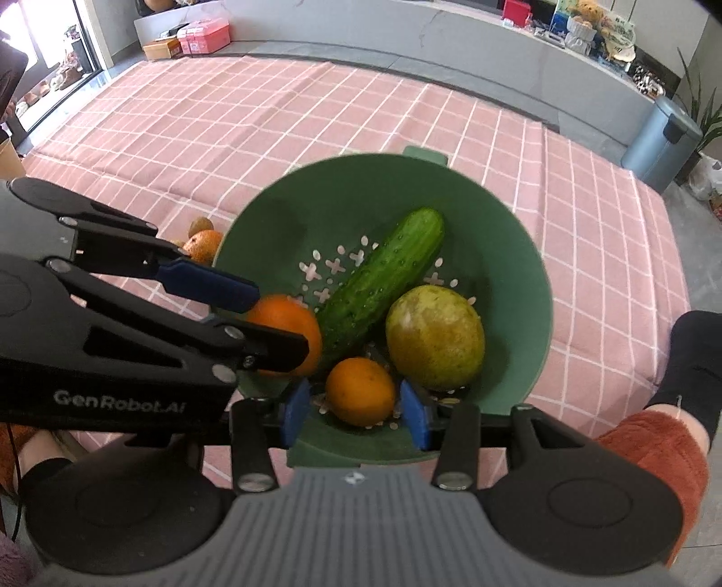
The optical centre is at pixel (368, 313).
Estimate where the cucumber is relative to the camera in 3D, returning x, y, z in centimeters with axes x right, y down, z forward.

(2.4, -2.4, 21.8)

